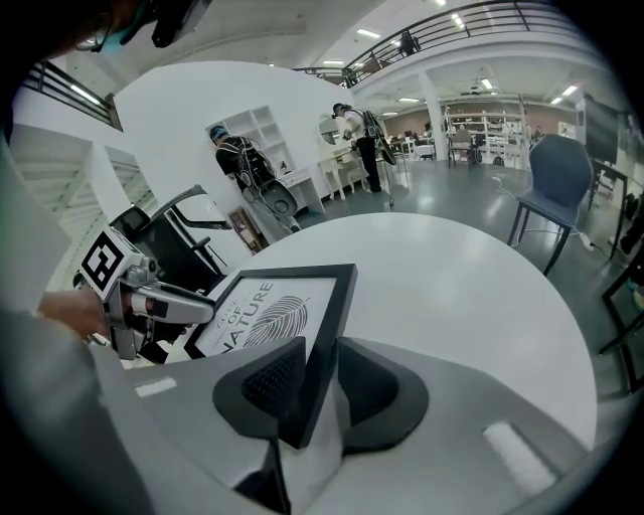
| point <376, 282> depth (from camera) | 0.14 metres |
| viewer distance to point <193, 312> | 0.15 metres |
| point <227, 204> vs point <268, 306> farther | Point <227, 204> |
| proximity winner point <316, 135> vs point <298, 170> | Point <298, 170> |
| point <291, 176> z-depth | 1.87 metres |
